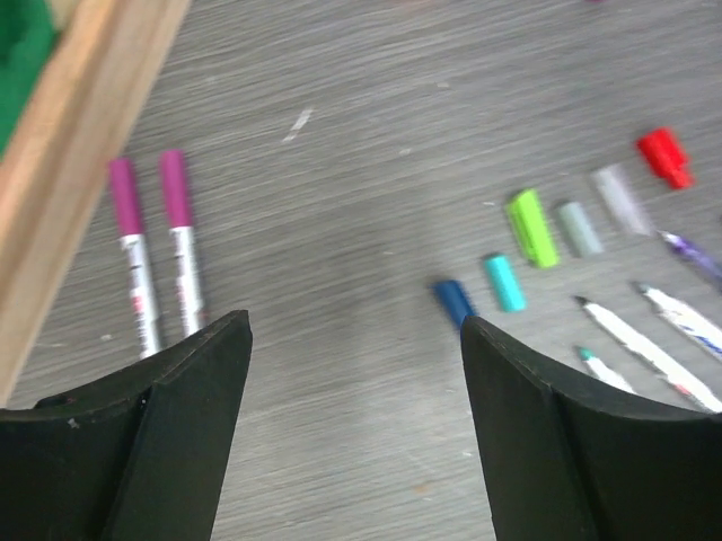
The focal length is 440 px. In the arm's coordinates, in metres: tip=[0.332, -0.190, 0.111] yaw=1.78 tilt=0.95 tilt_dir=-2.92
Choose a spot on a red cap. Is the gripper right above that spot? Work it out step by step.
Red cap: at (668, 160)
Going straight down, the gripper lands at: (359, 314)
Gap right in the image: about 0.162 m
Gap up in the image: about 0.083 m
Image right, in the arm's axes = (cos(yaw), sin(yaw)) = (cos(1.78), sin(1.78)) = (-0.208, 0.978)
Image up, in the arm's axes = (-sin(yaw), cos(yaw)) = (-0.978, -0.208)
Move = gap right * image right + gap up * image up = 0.162 * (-0.208, 0.978) + 0.083 * (-0.978, -0.208) = (-0.115, 0.141) m
New position = tip + move = (0.332, -0.190) + (-0.115, 0.141) = (0.217, -0.049) m
Distance to move = sqrt((-0.115)^2 + 0.141^2) = 0.182 m
Lined up (within 0.02 m)? 0.182 >= 0.02, so no
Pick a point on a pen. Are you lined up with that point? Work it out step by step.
Pen: at (678, 377)
Going straight down, the gripper lands at: (359, 314)
Gap right in the image: about 0.169 m
Gap up in the image: about -0.031 m
Image right, in the arm's axes = (cos(yaw), sin(yaw)) = (cos(1.78), sin(1.78)) = (-0.208, 0.978)
Image up, in the arm's axes = (-sin(yaw), cos(yaw)) = (-0.978, -0.208)
Move = gap right * image right + gap up * image up = 0.169 * (-0.208, 0.978) + (-0.031) * (-0.978, -0.208) = (-0.005, 0.172) m
New position = tip + move = (0.332, -0.190) + (-0.005, 0.172) = (0.327, -0.018) m
Distance to move = sqrt((-0.005)^2 + 0.172^2) = 0.172 m
Lined up (within 0.02 m)? 0.172 >= 0.02, so no
